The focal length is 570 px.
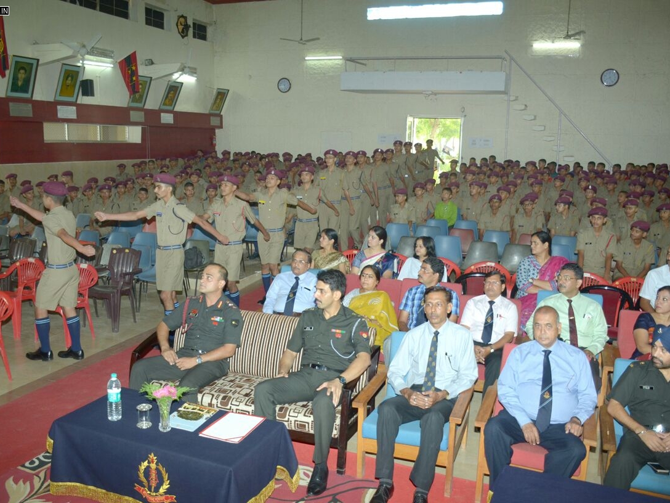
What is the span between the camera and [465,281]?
20.1 ft

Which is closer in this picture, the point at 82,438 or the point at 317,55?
the point at 82,438

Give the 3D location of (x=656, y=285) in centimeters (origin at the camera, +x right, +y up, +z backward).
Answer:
(292, -31, -517)

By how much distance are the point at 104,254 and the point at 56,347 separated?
150 centimetres

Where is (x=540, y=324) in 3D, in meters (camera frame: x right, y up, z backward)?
(1.29, -0.46, -3.57)

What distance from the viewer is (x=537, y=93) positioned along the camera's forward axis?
15908 mm

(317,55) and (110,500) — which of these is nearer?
(110,500)

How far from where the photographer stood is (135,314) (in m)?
7.19

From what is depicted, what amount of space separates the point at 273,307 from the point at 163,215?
1.76 m

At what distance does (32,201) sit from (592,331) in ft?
30.3

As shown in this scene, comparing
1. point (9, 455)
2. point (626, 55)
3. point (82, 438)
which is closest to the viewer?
point (82, 438)

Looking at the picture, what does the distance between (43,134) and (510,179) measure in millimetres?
10756

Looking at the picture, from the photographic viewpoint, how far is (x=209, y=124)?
19.4 m

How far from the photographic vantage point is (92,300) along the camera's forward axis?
7993 mm

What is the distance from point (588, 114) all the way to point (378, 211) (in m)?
7.47

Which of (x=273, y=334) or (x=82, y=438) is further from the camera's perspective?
(x=273, y=334)

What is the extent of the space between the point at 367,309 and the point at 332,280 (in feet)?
2.46

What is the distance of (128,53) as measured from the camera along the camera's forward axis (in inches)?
621

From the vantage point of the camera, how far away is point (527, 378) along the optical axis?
359 centimetres

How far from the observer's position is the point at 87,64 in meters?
14.5

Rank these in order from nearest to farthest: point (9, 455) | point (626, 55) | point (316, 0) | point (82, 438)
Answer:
1. point (82, 438)
2. point (9, 455)
3. point (626, 55)
4. point (316, 0)

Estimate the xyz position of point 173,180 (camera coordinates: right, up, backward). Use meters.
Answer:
(-1.74, 0.77, -6.16)

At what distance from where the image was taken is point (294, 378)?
393 cm
